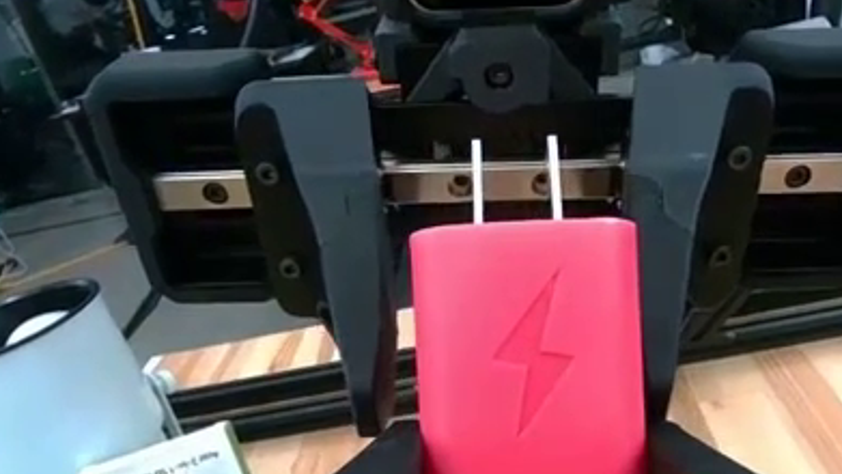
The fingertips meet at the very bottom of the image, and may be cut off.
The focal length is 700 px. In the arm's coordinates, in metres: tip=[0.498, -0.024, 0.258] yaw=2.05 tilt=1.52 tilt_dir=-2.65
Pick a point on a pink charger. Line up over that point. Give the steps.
Pink charger: pixel (526, 283)
Going straight down, the gripper lands at: (540, 453)
Gap right in the image ≈ 0.003 m
Gap up in the image ≈ 0.000 m
Image right, in the arm's axes = (cos(yaw), sin(yaw)) = (cos(2.05), sin(2.05)) = (-0.461, 0.887)
Image up, in the arm's axes = (-sin(yaw), cos(yaw)) = (-0.887, -0.461)
Move = gap right · image right + gap up · image up = 0.003 · (-0.461, 0.887) + 0.000 · (-0.887, -0.461) = (-0.001, 0.003) m
Target = tip + move = (0.498, -0.024) + (-0.001, 0.003) = (0.497, -0.021) m
Length of the move = √((-0.001)² + 0.003²) = 0.003 m
Lined up before the move (within 0.02 m)? 0.003 < 0.02, so yes
